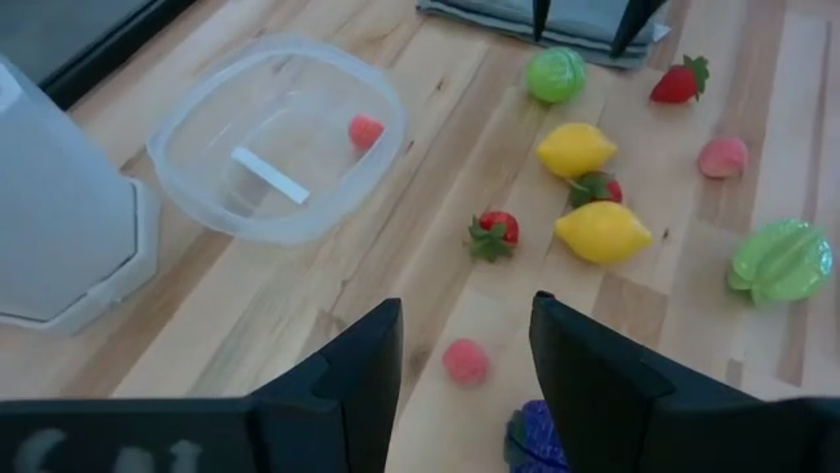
Given a maximum jaw aperture of 5.3 centimetres, is the small pink round toy fruit @ (465, 356) narrow enough to be grasped between the jaws?
A: No
B: Yes
B: Yes
Which way should someone move the strawberry @ (680, 86) so it appears centred left-to-right in the photo, with the camera unchanged?
A: right
B: left
B: left
If you use the strawberry @ (680, 86) as a reference, is the small pink round toy fruit @ (465, 356) on the left or the right in the photo?
A: right
B: left
B: left
In which direction, left or right, would the pink ball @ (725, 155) need to slide to be horizontally centred in this wrist-camera image?
A: left
B: right
A: left
In the photo, compared with the small pink round toy fruit @ (465, 356), is the strawberry @ (680, 86) down or up?
A: down
B: up
B: up
